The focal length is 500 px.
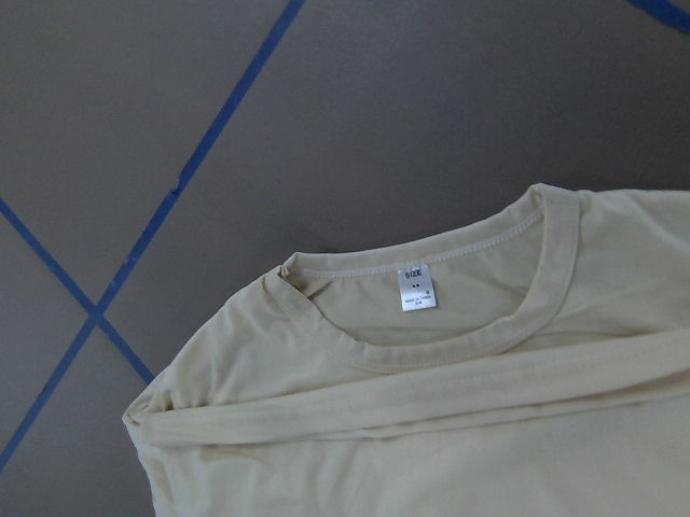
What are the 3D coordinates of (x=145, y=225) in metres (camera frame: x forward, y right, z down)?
(0.382, -0.154, -0.024)

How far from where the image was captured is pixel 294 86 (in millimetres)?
334

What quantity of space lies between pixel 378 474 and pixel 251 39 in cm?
30.3

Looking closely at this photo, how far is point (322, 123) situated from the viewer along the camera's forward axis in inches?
12.88

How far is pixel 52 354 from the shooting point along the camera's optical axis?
425mm

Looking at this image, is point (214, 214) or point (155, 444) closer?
point (214, 214)

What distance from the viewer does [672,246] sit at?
25.6 centimetres

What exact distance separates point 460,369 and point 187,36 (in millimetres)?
301

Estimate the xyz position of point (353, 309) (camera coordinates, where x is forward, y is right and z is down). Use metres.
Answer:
(0.321, 0.004, 0.034)

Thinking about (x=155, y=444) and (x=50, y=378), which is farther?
(x=50, y=378)

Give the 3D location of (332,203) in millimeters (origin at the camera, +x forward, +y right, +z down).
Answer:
(326, -9, -35)

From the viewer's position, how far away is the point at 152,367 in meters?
0.386

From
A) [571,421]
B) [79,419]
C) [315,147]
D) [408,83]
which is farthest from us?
[79,419]

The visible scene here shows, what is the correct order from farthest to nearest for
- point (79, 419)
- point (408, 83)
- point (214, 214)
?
point (79, 419) → point (214, 214) → point (408, 83)

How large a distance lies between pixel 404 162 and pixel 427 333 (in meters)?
0.106

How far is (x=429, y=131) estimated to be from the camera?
302 millimetres

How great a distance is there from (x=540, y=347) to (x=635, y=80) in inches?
5.96

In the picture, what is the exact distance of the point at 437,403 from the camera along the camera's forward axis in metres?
0.301

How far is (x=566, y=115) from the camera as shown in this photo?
0.274 metres

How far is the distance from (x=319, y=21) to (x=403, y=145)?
0.103m

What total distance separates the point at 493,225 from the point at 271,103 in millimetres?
170

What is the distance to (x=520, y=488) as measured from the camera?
28.5cm

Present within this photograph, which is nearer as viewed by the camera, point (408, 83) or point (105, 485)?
point (408, 83)
